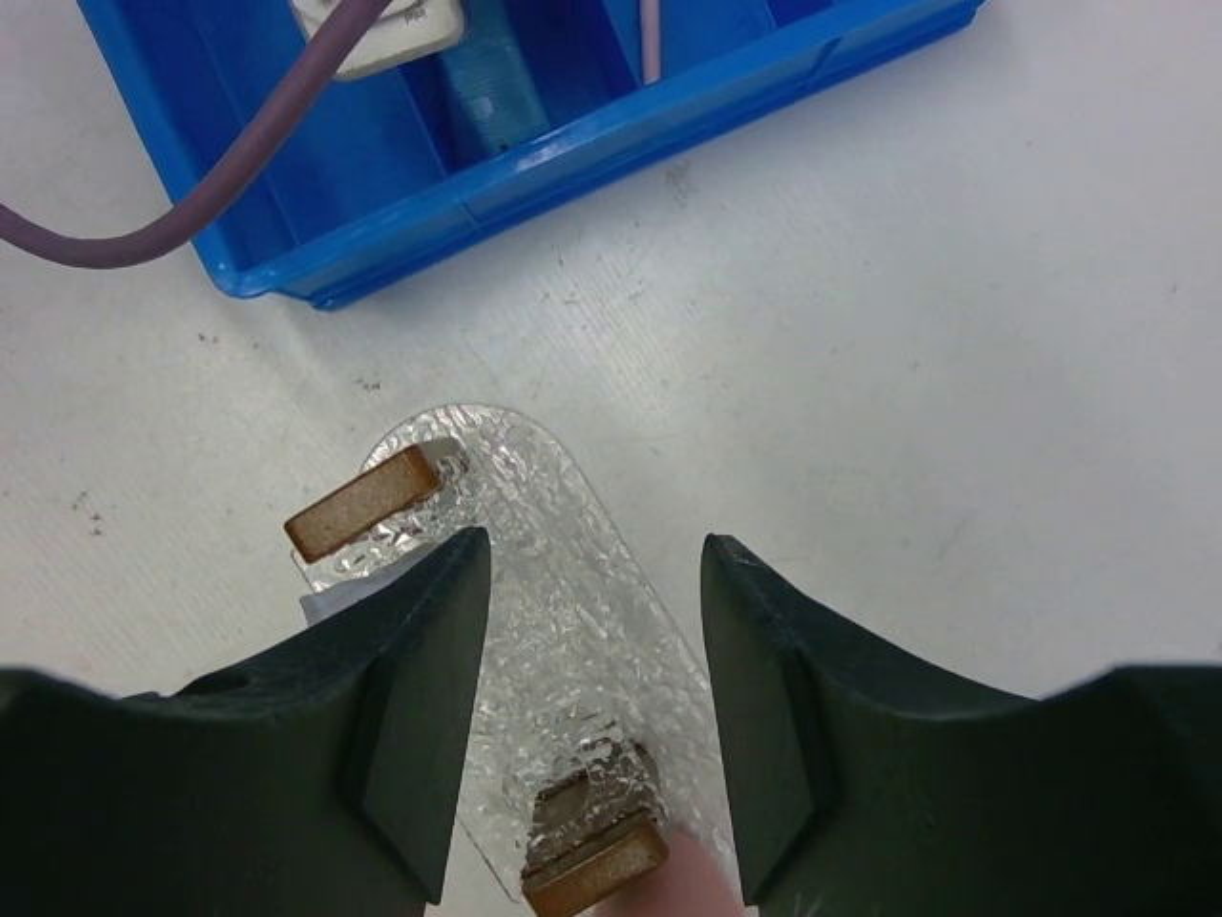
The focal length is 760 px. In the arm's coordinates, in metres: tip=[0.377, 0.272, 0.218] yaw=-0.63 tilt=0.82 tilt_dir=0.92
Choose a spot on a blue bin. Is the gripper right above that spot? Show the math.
Blue bin: pixel (375, 191)
Going straight down, the gripper lands at: (589, 471)
Gap right in the image ≈ -0.100 m
Gap up in the image ≈ 0.130 m
Image right, in the arm's axes = (cos(yaw), sin(yaw)) = (cos(-0.63), sin(-0.63)) = (0.808, -0.589)
Image up, in the arm's axes = (-sin(yaw), cos(yaw)) = (0.589, 0.808)
Move = gap right × image right + gap up × image up = -0.100 × (0.808, -0.589) + 0.130 × (0.589, 0.808) = (-0.004, 0.164) m
New position = tip + move = (0.377, 0.272) + (-0.004, 0.164) = (0.373, 0.436) m
Distance to move = √((-0.004)² + 0.164²) = 0.164 m
Lined up (within 0.02 m)? 0.164 ≥ 0.02, so no
